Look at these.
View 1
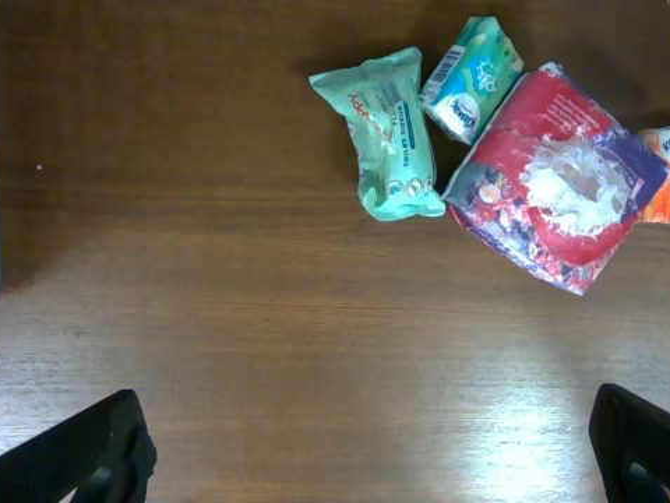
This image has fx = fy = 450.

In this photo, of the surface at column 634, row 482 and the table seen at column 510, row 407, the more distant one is the table seen at column 510, row 407.
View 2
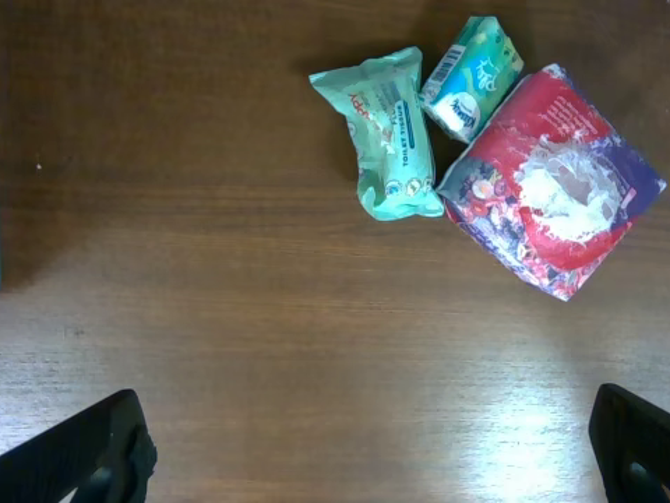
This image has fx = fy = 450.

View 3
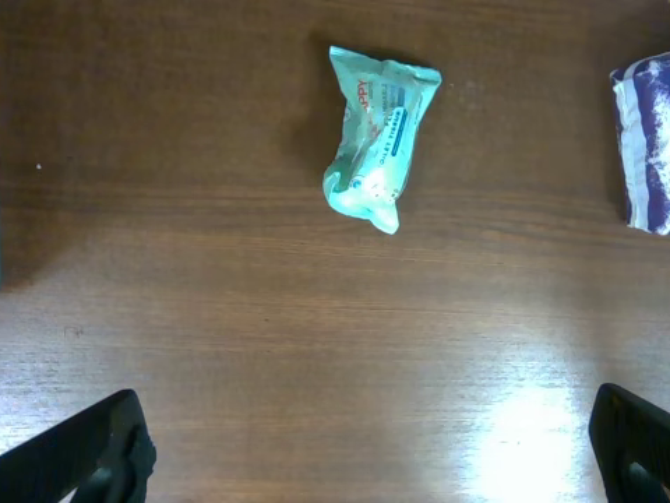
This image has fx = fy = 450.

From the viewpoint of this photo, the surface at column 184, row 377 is 15.0 inches away.
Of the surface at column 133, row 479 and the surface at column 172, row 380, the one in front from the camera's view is the surface at column 133, row 479.
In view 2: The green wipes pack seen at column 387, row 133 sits 12.2 inches from the camera.
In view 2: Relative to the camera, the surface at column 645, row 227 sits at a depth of 15.0 inches.
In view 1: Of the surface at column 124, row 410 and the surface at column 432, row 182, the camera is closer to the surface at column 124, row 410.
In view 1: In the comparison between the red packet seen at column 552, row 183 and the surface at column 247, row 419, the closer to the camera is the red packet seen at column 552, row 183.
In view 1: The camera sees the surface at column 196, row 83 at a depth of 13.5 inches.
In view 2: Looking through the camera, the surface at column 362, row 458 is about 15.9 inches away.
